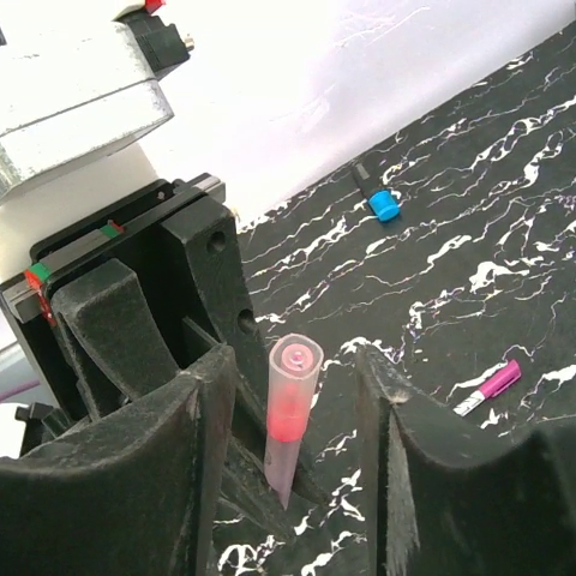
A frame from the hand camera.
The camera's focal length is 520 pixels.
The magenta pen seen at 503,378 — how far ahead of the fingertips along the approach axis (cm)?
14.7 centimetres.

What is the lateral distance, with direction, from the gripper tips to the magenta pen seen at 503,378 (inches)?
Right: 6.7 inches.

